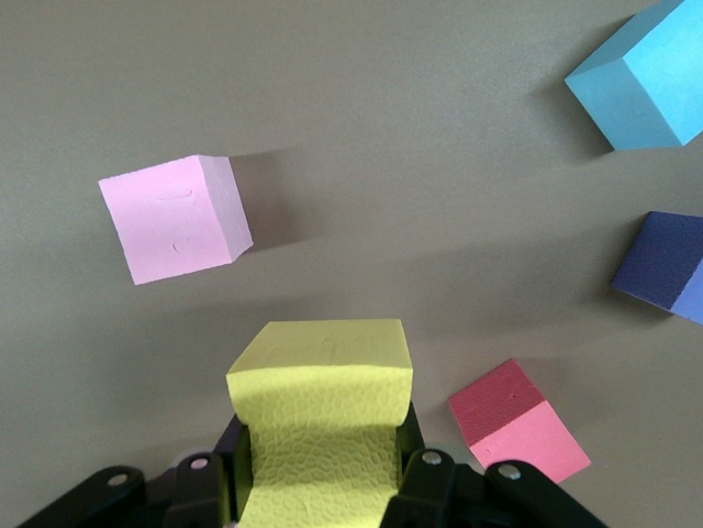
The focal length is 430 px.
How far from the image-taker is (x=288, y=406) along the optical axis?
13.2cm

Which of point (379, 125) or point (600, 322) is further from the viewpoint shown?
point (600, 322)

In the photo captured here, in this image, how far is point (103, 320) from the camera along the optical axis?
312 mm

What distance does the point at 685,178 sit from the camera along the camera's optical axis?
290 mm

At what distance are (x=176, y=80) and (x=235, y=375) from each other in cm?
22.5

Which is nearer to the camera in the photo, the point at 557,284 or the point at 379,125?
the point at 379,125

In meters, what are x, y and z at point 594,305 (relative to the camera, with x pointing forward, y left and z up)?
(0.312, -0.178, -0.029)

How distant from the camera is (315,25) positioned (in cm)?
26.7

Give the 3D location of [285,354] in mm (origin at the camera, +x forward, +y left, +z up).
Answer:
(144, 23, -30)

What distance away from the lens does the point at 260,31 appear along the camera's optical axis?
268 mm

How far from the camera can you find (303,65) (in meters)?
0.273

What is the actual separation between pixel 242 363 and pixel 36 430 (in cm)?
30.5

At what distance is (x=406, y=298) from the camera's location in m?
0.310

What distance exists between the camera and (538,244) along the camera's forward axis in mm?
301

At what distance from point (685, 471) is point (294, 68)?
0.435 meters

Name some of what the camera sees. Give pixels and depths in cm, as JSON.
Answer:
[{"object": "yellow block", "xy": [322, 425], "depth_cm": 13.3}, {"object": "red block", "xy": [515, 425], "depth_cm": 26.9}]
